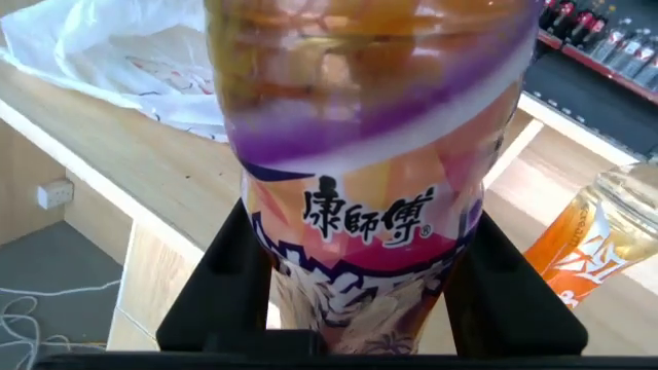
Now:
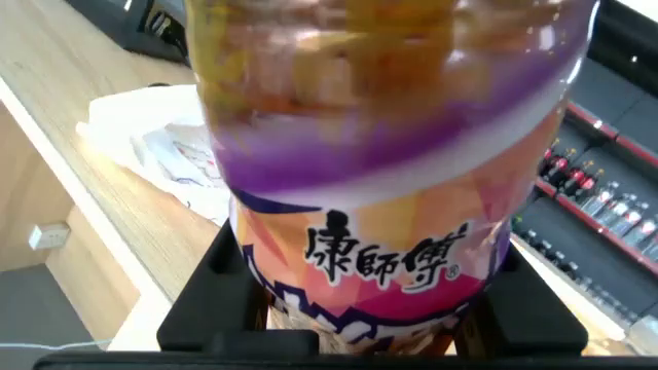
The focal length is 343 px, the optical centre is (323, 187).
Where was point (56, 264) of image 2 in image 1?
[74, 218]
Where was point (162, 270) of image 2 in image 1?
[147, 190]
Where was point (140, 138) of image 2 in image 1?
[80, 54]
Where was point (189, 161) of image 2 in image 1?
[151, 75]
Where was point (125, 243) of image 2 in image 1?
[97, 168]
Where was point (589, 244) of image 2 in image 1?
[597, 93]
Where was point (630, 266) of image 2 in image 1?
[641, 109]
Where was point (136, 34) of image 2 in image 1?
out of view
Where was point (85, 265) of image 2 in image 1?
[101, 213]
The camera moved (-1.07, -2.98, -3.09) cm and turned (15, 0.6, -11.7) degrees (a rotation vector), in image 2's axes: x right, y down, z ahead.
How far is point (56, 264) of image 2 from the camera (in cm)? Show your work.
In image 1: (74, 218)
Lens distortion: small
Corrected for the turn = (74, 218) rotated by (-15, -0.6, 11.7) degrees = (48, 257)
Disparity in x = 48 - 56 = -8 px, too small to triangulate
Depth by eye ≈ 120.7 cm
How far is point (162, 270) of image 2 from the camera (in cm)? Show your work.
In image 1: (147, 190)
Lens distortion: small
Corrected for the turn = (147, 190) rotated by (-15, -0.6, 11.7) degrees = (132, 244)
Disparity in x = 132 - 162 = -30 px
Pixels from centre = 132 - 323 = -191 px
Depth = (focal length × move right - pixels from centre × move ahead) / disparity = (343 × (-1.07) - (-191) × (-3.09)) / (-30) = (-367.01 - 590.19) / (-30) = -957.2 / (-30) = 31.9 cm
